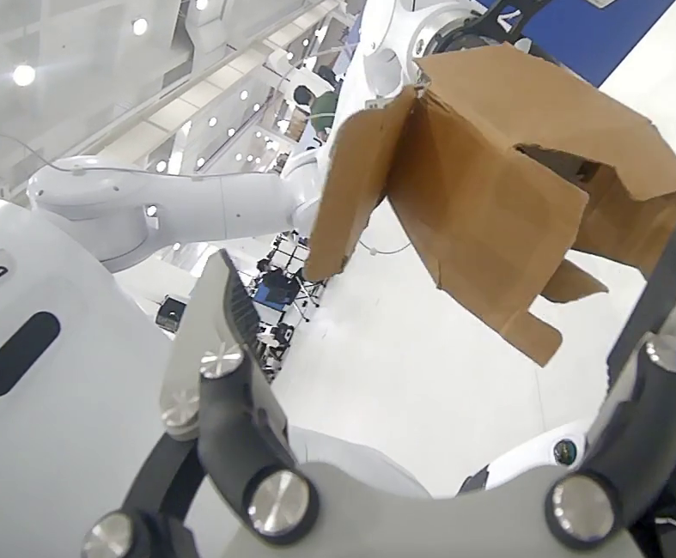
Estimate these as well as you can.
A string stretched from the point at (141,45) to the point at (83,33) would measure 3 ft.
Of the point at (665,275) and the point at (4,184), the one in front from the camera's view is the point at (665,275).
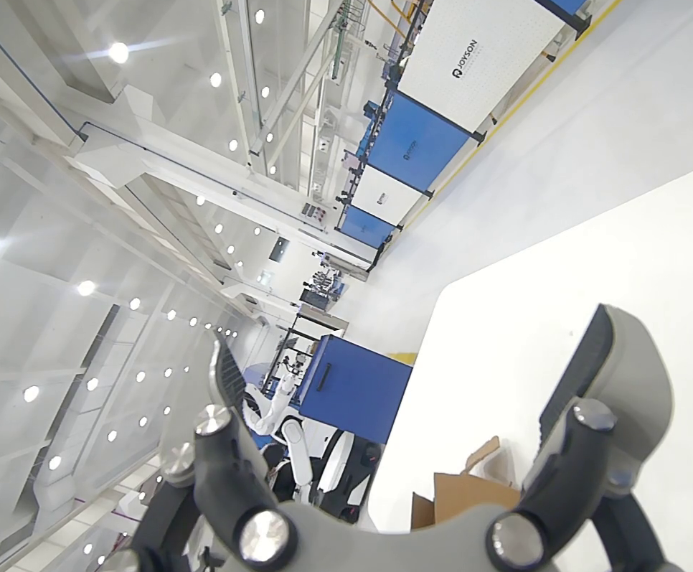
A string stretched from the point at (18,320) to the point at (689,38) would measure 20 ft.
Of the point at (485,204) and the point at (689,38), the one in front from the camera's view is the point at (689,38).
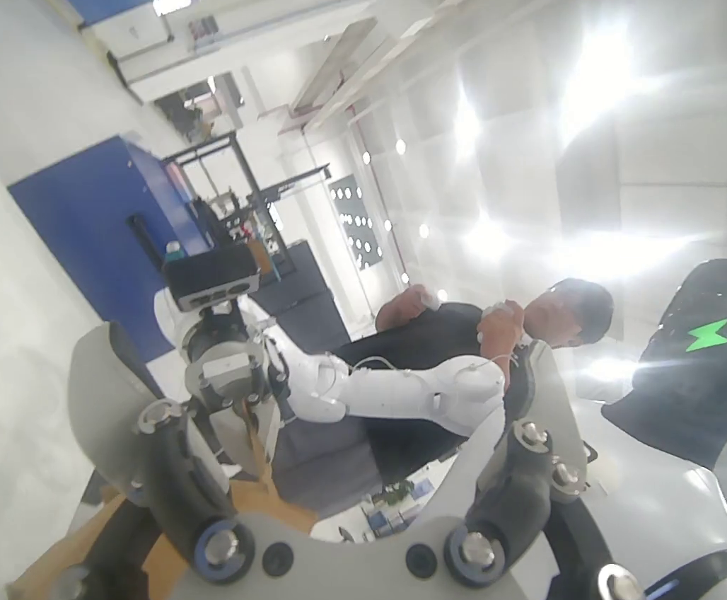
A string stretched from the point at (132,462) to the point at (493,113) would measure 19 ft.
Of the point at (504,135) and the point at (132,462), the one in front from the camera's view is the point at (132,462).
